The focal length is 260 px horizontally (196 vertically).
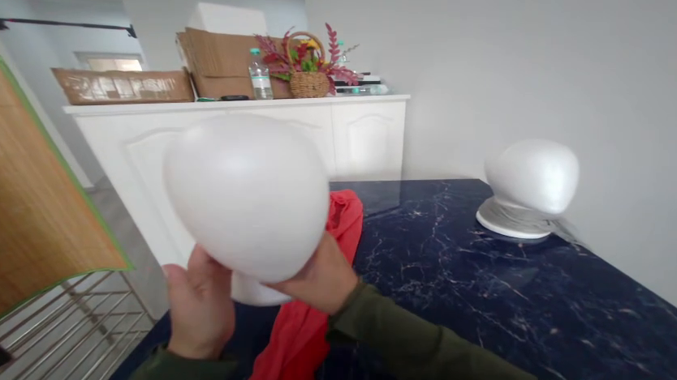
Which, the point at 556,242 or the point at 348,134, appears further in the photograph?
the point at 348,134

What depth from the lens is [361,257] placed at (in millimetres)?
563

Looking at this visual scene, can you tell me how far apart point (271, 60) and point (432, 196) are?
840mm

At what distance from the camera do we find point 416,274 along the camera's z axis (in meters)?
0.502

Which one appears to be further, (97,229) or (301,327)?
(97,229)

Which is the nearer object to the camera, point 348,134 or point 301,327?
point 301,327

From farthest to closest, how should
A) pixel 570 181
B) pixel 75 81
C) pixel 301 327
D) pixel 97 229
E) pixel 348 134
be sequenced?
pixel 348 134
pixel 97 229
pixel 75 81
pixel 570 181
pixel 301 327

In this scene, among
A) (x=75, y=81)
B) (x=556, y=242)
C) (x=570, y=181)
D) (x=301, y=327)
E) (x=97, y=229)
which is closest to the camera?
(x=301, y=327)

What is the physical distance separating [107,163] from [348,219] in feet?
2.533

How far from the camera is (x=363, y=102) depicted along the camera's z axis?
104.4cm

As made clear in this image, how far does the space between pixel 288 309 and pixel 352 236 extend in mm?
250

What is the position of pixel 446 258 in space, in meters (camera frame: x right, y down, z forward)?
(0.228, 0.190, 0.545)

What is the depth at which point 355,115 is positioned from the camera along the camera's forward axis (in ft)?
3.512

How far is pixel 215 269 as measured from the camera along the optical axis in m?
0.271

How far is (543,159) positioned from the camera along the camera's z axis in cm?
49.3

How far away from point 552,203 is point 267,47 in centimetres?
104.7

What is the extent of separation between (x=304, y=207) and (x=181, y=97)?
2.662 feet

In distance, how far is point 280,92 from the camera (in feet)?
3.220

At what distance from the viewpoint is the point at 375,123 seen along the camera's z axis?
1.146 metres

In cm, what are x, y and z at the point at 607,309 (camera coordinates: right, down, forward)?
(43.6, 25.5, 41.7)

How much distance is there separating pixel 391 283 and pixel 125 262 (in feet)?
3.201

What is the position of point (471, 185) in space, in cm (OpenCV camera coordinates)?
(50.2, -2.5, 95.0)

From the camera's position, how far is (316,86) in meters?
0.916
